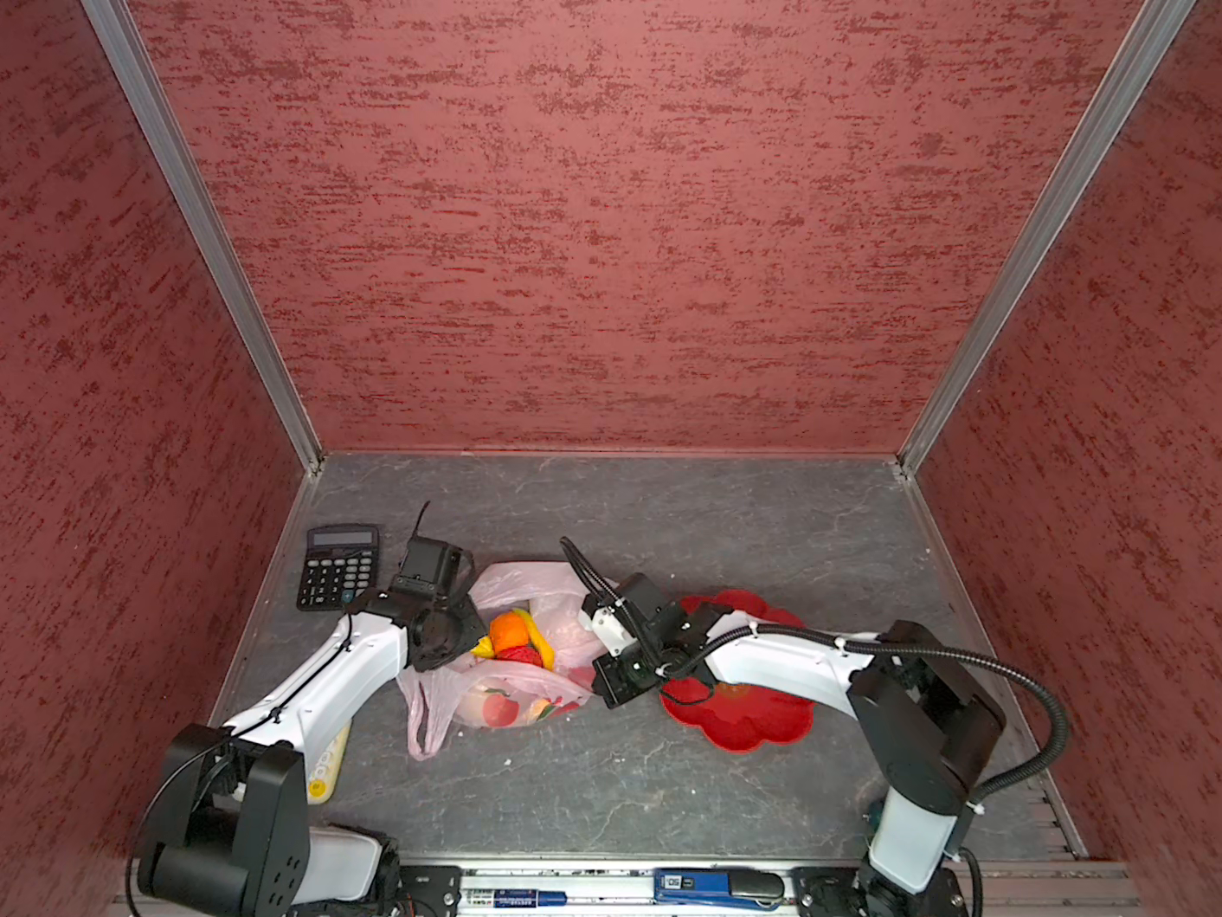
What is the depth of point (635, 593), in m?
0.729
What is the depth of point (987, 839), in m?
0.812
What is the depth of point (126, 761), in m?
0.771
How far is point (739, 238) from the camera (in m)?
0.926
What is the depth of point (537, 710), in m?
0.884
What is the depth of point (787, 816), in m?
0.825
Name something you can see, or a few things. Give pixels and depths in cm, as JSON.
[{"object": "black calculator", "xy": [341, 565], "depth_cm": 104.2}]
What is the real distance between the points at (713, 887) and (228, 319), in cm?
106.5
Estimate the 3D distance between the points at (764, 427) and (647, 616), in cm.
63.6
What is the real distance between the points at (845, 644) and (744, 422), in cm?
74.7
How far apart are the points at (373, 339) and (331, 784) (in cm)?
70.0
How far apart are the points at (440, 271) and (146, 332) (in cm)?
40.4
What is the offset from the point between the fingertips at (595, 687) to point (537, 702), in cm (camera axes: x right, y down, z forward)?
-8.3, 1.6, -1.8
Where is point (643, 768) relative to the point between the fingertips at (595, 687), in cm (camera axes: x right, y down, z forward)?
6.5, 10.1, -3.6
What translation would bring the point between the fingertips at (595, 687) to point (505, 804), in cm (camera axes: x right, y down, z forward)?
-12.0, 13.6, -6.7
